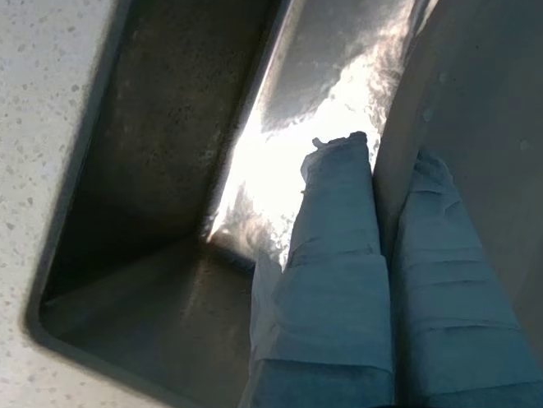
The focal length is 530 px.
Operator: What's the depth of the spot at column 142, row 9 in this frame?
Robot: Approx. 11.3 in.
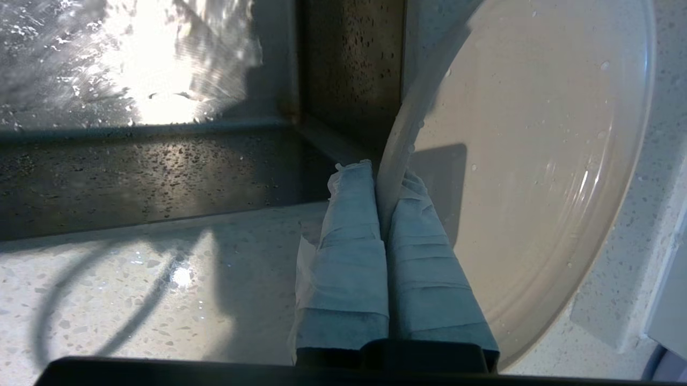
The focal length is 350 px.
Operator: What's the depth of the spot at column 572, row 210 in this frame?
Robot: Approx. 8.5 in.
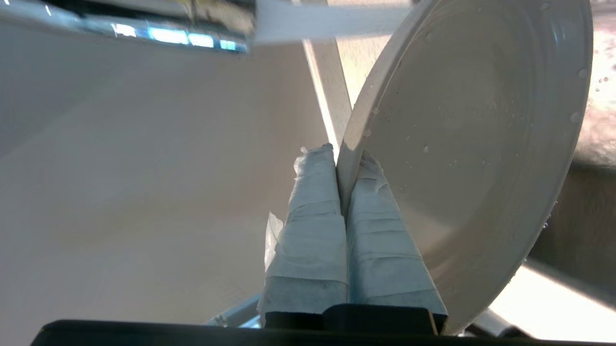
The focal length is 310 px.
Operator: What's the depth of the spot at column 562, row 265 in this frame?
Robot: Approx. 12.2 in.
